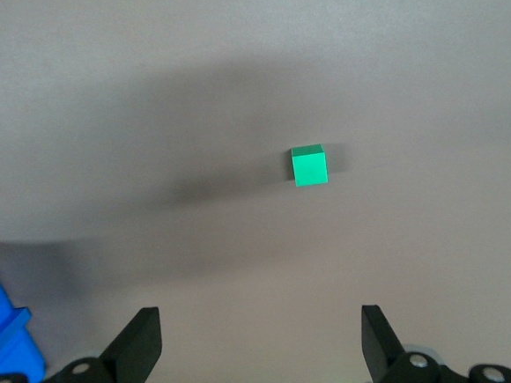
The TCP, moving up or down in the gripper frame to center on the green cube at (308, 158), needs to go 0.066 metres up.
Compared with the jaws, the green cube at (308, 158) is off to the right.
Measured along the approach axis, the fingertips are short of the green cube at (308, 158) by 0.217 metres.
